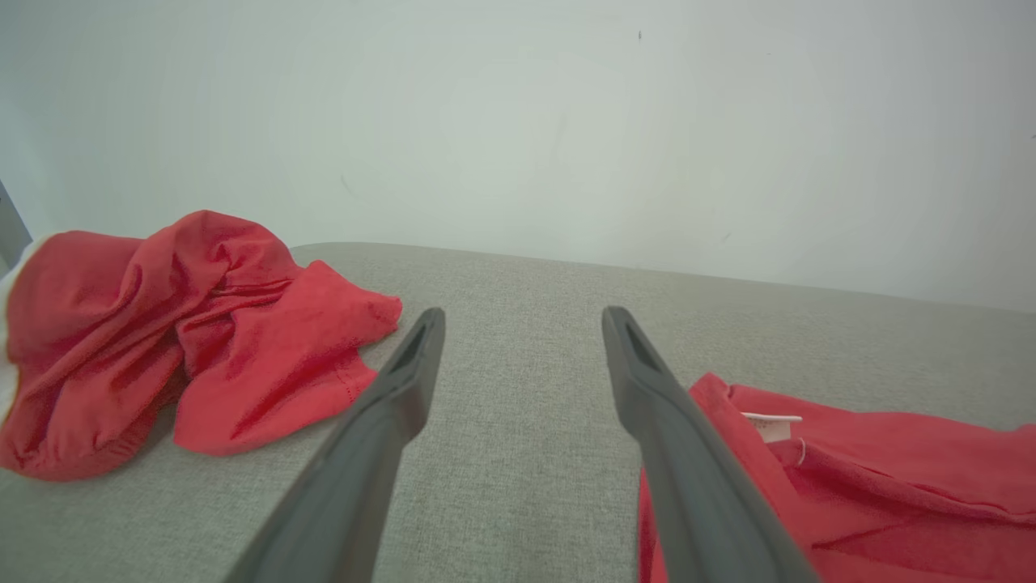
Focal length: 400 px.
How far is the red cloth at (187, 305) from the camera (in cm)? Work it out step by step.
Physical span ≈ 12.7 cm
Edges: (175, 223), (211, 454)
Apparent span = √((211 − 175)² + (454 − 223)²) = 234 px
Depth = focal length × physical span / apparent span = 400 × 12.7 / 234 = 21.7 cm
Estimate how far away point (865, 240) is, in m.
0.574
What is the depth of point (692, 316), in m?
0.352
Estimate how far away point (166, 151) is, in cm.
59.6
